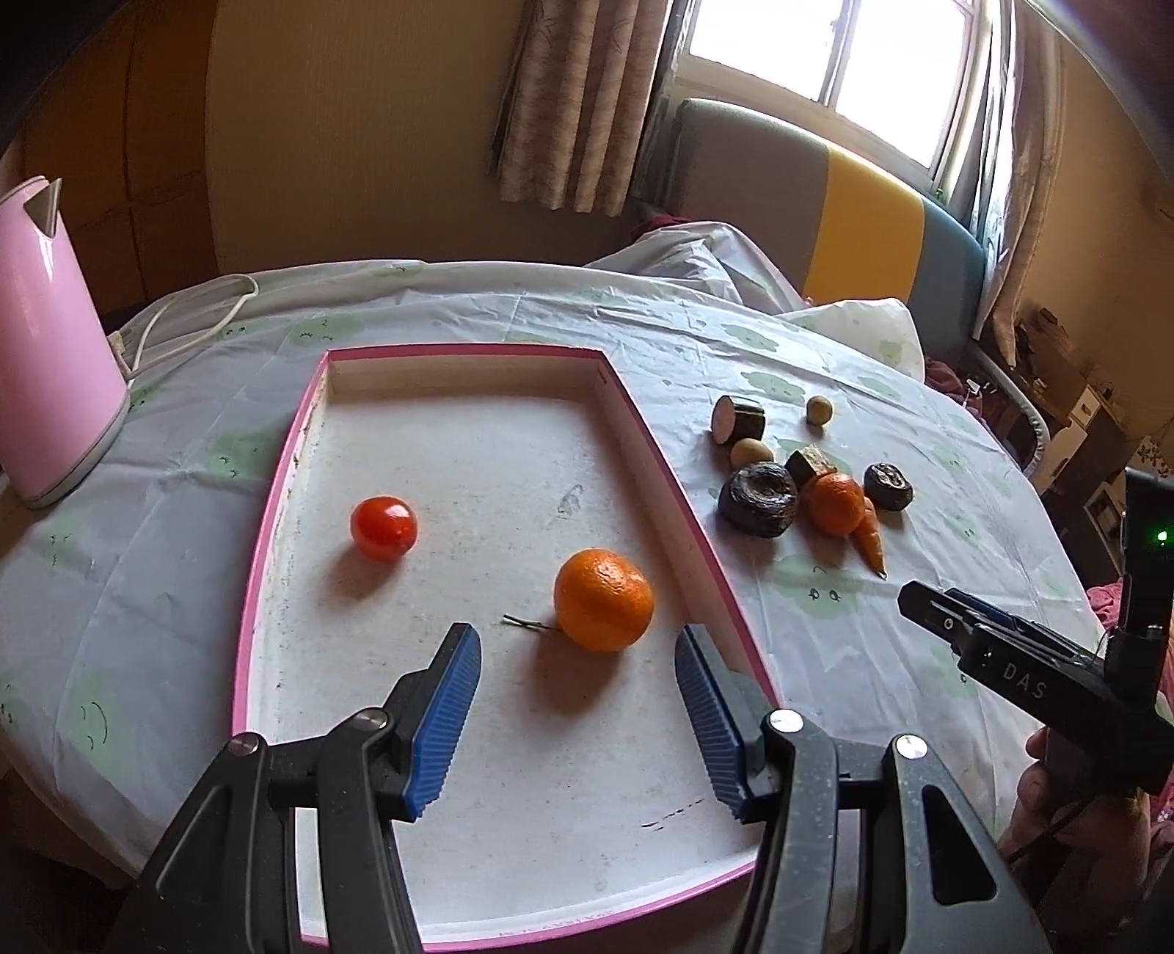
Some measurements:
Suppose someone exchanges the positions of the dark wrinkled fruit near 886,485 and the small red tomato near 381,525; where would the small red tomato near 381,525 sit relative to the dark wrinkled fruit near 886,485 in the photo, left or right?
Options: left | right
right
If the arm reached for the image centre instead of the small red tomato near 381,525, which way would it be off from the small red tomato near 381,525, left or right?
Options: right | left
right
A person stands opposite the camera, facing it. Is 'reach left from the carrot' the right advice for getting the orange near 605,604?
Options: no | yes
no
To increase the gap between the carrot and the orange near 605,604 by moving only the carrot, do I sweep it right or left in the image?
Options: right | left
right
